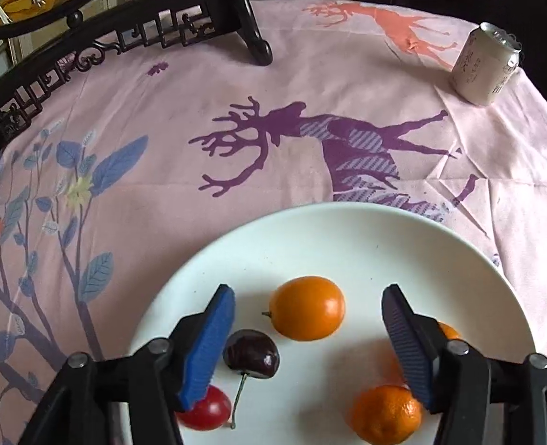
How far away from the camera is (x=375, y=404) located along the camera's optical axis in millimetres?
122

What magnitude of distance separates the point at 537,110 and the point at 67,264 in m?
0.556

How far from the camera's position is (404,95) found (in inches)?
10.23

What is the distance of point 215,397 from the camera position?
13.1cm

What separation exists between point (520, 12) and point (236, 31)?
1727mm

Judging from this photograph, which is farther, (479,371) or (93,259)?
(93,259)

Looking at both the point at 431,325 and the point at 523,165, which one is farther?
the point at 523,165

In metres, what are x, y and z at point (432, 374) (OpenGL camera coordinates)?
(0.041, -0.042, -0.063)

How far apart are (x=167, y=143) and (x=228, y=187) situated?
0.075 meters

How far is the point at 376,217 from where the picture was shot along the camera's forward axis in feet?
0.553

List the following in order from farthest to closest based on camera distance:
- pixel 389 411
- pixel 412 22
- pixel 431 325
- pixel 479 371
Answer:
pixel 412 22, pixel 389 411, pixel 431 325, pixel 479 371

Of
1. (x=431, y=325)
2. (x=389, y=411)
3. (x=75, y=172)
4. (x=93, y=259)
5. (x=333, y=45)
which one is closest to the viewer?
(x=431, y=325)

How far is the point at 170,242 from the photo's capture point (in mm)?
194

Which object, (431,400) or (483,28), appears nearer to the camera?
(431,400)

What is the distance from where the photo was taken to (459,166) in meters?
0.216

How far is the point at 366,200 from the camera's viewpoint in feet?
0.666

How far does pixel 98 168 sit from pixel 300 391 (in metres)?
0.236

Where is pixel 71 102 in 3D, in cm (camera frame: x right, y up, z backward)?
(-25.2, 14.0, -27.4)

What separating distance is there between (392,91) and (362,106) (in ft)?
0.157

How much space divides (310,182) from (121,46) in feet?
0.875

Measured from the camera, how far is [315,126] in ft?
0.783

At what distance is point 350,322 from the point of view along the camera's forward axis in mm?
166

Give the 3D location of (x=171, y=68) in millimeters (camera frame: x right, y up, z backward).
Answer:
(-120, 171, -288)
